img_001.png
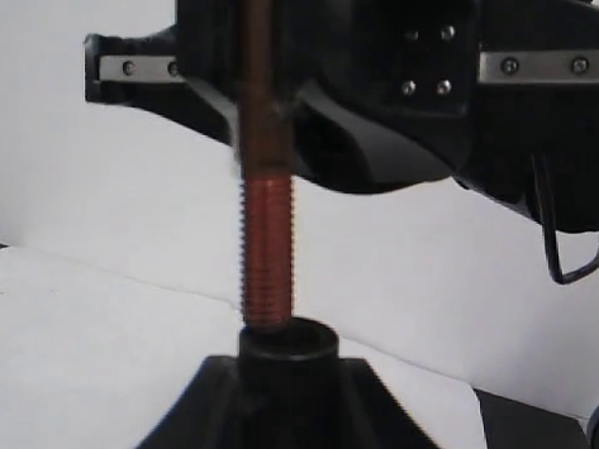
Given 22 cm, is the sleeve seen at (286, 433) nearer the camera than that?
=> yes
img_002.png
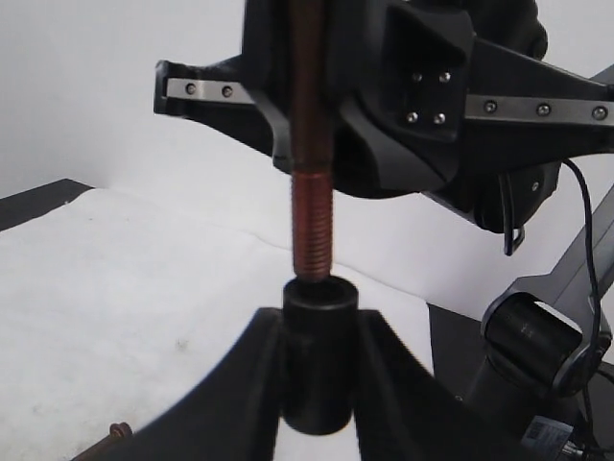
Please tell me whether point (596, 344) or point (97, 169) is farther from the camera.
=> point (97, 169)
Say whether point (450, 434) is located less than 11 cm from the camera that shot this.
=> yes
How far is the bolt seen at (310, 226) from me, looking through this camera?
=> 10.1 cm
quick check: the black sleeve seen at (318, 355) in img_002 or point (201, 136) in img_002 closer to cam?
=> the black sleeve seen at (318, 355) in img_002
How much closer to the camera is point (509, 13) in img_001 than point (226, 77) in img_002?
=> 2.7 cm
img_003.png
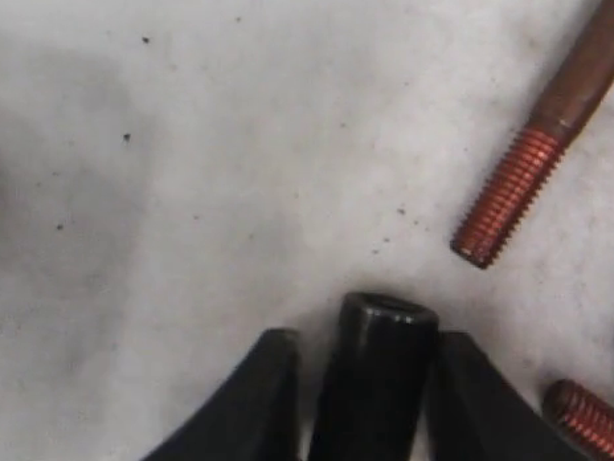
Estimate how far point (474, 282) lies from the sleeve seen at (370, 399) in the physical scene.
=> 3.1 cm
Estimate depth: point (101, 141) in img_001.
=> 70.8 cm
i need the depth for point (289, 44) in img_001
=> 9.4 cm
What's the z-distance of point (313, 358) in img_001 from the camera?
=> 9.9 cm
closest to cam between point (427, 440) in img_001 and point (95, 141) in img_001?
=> point (427, 440) in img_001
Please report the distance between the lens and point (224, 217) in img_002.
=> 80.6 cm
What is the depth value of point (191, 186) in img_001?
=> 71.3 cm
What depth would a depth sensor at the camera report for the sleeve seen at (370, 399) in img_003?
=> 11.3 cm
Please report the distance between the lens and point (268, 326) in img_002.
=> 10.3 cm
